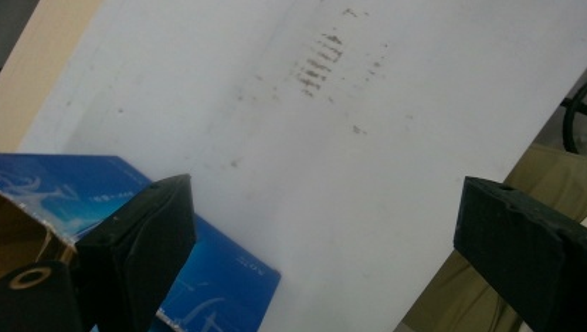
How far away from the viewer does pixel 135,26 sit in centimetres?
=> 36.7 cm.
Estimate the camera's range to pixel 521,168. (in centimetres)
=> 38.2 cm.
Give me the depth of pixel 453,176. (in centimetres)
=> 33.5 cm.
From pixel 453,176, how far is pixel 135,26 in centimetres?
=> 40.7 cm.
Report the depth value at pixel 207,115. (in centimetres)
=> 36.0 cm.
please estimate depth for pixel 396,292
(in centimetres)
=> 34.3 cm.
Tell me how far into the scene pixel 185,21 sits, measured from the camera. (in centimetres)
=> 36.1 cm.
